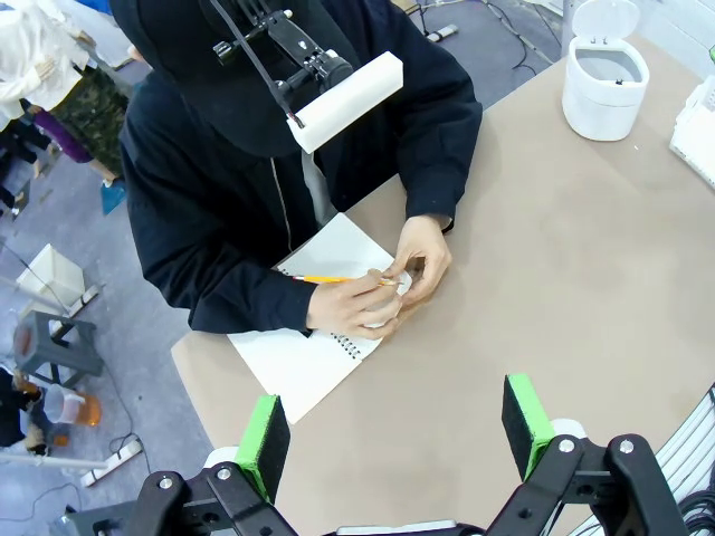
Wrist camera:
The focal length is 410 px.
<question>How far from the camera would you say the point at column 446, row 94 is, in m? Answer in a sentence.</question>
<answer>It's roughly 0.59 metres from the lens.</answer>
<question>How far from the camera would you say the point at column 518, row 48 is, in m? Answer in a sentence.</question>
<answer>It's roughly 1.83 metres from the lens.</answer>
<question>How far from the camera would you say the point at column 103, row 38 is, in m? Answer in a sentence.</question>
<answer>It's roughly 2.46 metres from the lens.</answer>
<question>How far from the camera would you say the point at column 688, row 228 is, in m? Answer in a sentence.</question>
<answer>It's roughly 0.49 metres from the lens.</answer>
